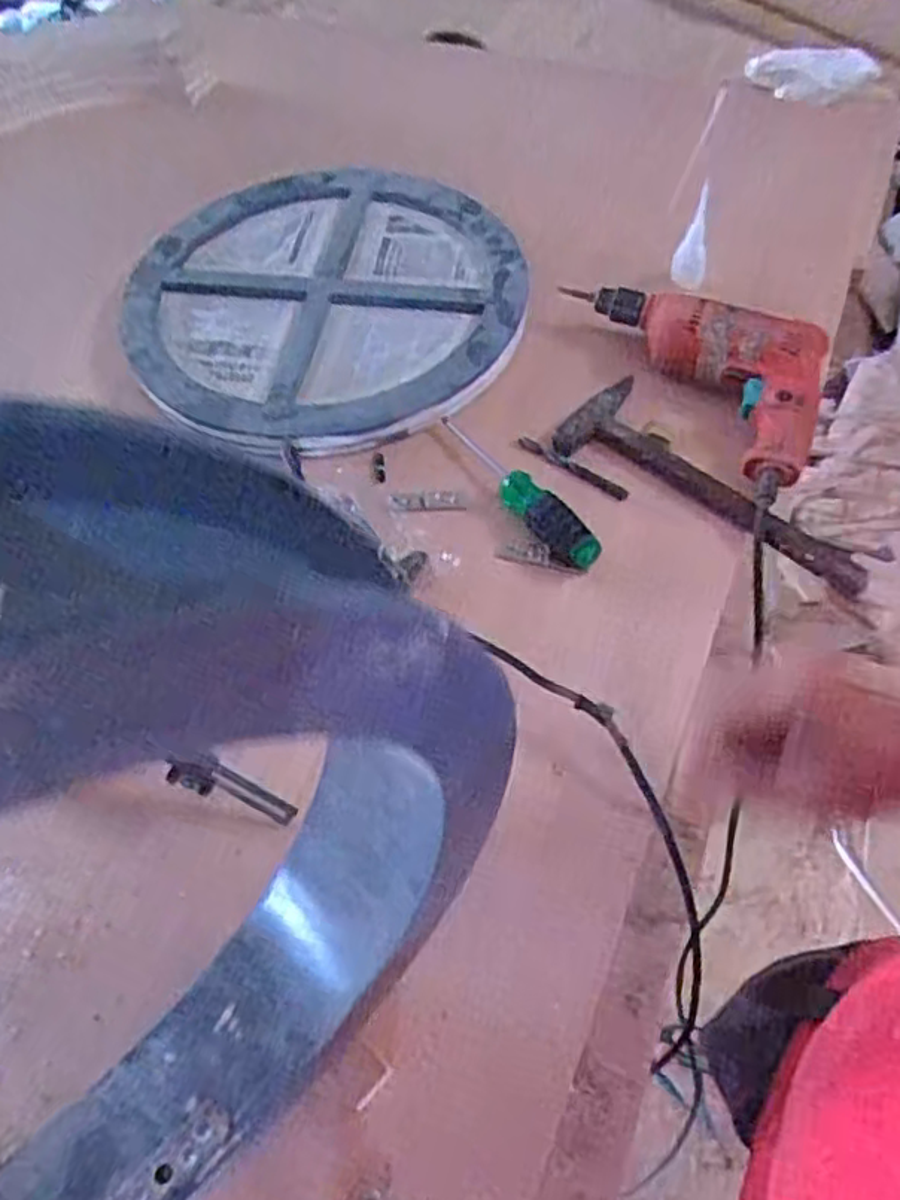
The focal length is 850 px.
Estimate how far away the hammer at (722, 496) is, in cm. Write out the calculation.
Edge pixels: (558, 422), (866, 576)
Real size parallel to the image plane ≈ 29.3 cm
Apparent size = sqrt((866 - 558)^2 + (576 - 422)^2) = 344 px
Depth = focal length * real size / apparent size = 850 * 29.3 / 344 = 72.4 cm
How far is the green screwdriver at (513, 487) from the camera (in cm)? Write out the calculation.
Edge pixels: (447, 419), (589, 569)
Real size parallel to the image plane ≈ 17.7 cm
Apparent size = sqrt((589 - 447)^2 + (569 - 419)^2) = 207 px
Depth = focal length * real size / apparent size = 850 * 17.7 / 207 = 72.7 cm
